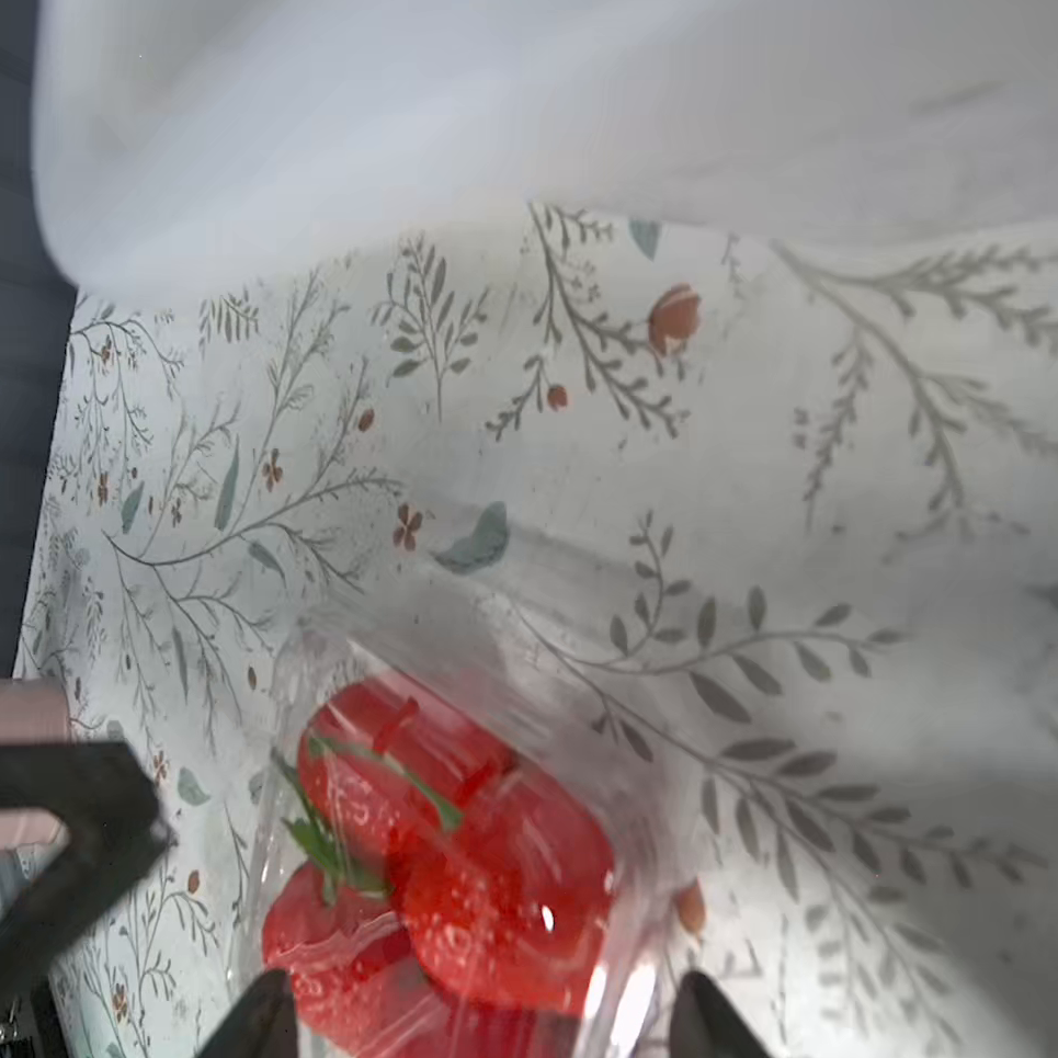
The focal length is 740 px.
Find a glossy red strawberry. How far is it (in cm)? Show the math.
Pixel: (503, 901)
Edge pixels: (416, 861), (609, 907)
Span in pixels = sqrt((609 - 416)^2 + (907 - 861)^2) = 198 px
Actual span ≈ 3.4 cm
Distance from the camera = focal length * actual span / span in pixels = 740 * 3.4 / 198 = 12.7 cm
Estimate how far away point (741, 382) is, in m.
0.132
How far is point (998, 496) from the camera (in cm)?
10.2
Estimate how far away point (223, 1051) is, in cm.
7.4
